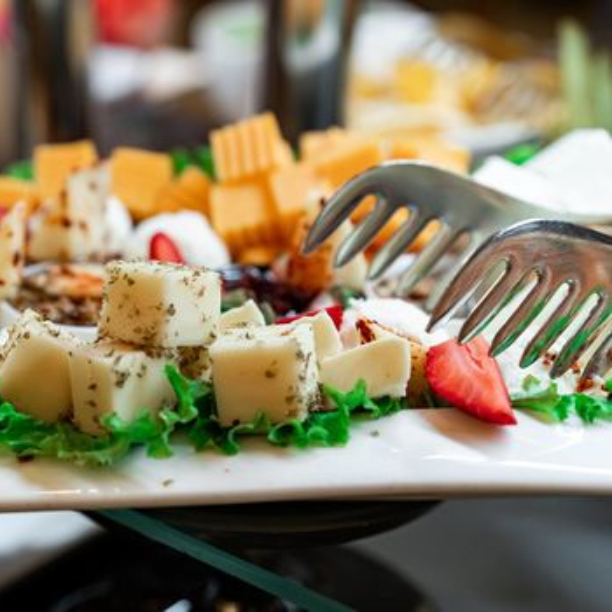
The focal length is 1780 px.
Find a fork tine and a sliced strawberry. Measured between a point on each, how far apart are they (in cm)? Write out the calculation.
Fork tine: at (553, 326), depth ~ 43.9 cm
Sliced strawberry: at (469, 380), depth ~ 44.0 cm
Offset in the image plane ~ 2.4 cm
Depth offset = 44.0 - 43.9 = 0.1 cm
Straight-line distance = sqrt(offset in the image plane**2 + depth offset**2) = sqrt(2.4**2 + 0.1**2) = 2.4 cm
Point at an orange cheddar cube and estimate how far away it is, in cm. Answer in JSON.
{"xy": [249, 149], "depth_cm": 58.8}
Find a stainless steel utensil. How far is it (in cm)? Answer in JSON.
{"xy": [425, 210], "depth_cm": 50.0}
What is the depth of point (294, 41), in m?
0.703
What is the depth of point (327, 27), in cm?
70.0
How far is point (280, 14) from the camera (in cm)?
70.1
